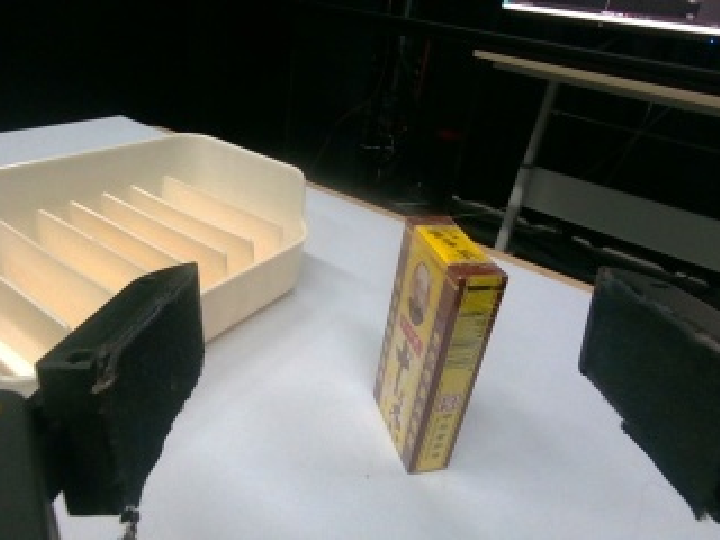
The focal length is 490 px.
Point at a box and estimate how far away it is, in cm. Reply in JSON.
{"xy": [448, 280], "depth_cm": 20.4}
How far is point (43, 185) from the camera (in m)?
0.315
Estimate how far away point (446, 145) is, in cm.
217.2
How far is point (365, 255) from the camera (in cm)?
45.8
